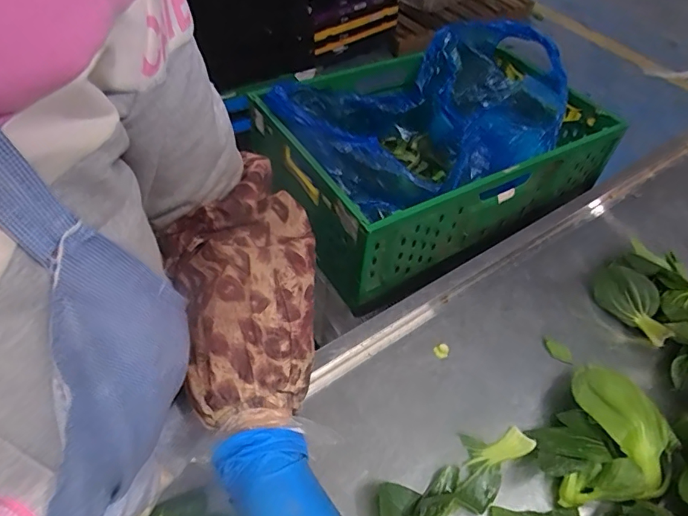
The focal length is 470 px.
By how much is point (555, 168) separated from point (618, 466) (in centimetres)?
57.4

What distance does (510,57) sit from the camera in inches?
37.15

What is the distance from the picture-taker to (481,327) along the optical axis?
0.52 meters

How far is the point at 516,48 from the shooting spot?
916mm

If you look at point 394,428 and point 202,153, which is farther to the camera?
point 394,428

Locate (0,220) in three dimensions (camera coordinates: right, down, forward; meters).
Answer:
(-0.118, -0.013, 0.162)

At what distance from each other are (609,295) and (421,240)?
0.891 feet

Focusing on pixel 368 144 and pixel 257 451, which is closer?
pixel 257 451

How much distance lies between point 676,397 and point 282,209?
44.6cm

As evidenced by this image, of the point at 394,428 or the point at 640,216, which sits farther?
the point at 640,216

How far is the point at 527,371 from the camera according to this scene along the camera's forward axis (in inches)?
19.39

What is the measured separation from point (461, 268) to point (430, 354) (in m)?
0.11

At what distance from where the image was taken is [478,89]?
38.04 inches

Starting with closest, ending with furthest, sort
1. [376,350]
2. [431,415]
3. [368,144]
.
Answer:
[431,415] < [376,350] < [368,144]

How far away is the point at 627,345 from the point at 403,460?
0.31m

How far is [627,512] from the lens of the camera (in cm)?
39.3

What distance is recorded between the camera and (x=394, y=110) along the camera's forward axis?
0.99 m

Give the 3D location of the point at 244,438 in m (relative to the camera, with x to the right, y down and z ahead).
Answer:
(-0.058, 0.107, 0.277)

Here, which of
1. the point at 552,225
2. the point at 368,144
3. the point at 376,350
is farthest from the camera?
the point at 368,144

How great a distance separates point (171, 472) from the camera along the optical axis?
0.36 metres

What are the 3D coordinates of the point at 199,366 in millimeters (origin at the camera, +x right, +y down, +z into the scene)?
(-97, 73, 315)

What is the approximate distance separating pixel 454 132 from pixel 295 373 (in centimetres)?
76.8

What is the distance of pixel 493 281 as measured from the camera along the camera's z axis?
0.56m
